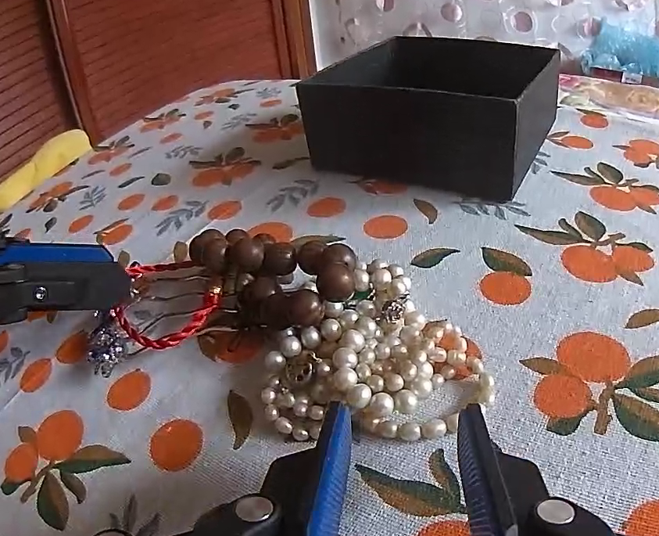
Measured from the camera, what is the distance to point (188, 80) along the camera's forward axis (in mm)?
1103

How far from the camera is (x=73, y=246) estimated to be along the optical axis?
0.691 ft

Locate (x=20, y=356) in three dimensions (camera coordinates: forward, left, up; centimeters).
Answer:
(20.6, 16.0, -4.1)

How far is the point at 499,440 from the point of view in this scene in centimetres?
13.4

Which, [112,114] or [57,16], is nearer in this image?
[57,16]

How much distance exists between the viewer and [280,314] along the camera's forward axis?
0.169m

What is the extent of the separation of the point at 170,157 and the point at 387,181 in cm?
18.9

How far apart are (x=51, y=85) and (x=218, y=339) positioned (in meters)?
0.913

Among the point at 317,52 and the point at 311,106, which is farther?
the point at 317,52

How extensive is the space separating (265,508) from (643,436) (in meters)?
0.119

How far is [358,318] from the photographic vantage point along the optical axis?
163mm

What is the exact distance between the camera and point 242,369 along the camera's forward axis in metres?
0.177

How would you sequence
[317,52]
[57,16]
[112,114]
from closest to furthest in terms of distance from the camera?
1. [57,16]
2. [112,114]
3. [317,52]

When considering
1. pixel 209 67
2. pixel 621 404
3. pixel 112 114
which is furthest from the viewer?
pixel 209 67

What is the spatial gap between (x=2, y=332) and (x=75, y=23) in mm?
834

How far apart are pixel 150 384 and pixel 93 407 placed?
2.7cm

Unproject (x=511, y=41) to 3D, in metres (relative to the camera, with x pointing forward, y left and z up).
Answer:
(1.840, -0.758, 1.012)

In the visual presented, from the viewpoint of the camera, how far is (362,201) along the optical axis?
0.257 m

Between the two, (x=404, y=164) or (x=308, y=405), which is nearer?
(x=308, y=405)

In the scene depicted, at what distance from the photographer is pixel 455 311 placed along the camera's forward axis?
0.595 feet

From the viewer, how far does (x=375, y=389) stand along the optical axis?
14.2cm

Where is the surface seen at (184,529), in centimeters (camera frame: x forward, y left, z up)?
(12.8, 4.7, -7.8)

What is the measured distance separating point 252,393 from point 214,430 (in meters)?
0.019
